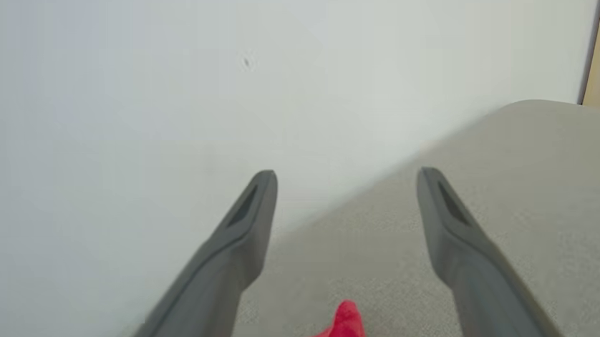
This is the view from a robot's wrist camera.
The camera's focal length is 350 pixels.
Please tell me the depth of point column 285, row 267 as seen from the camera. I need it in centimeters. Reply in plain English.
It's 33.2 cm away.
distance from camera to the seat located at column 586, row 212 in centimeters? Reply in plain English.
The depth is 34.3 cm.
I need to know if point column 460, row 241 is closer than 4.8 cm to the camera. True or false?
false
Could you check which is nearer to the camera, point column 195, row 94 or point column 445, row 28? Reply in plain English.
Going with point column 195, row 94.
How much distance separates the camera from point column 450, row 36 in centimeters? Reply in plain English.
I'd estimate 57.5 cm.
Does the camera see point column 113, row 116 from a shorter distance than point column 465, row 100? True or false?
true
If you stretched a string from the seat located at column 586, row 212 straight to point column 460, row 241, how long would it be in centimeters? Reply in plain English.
I get 37.6 cm.
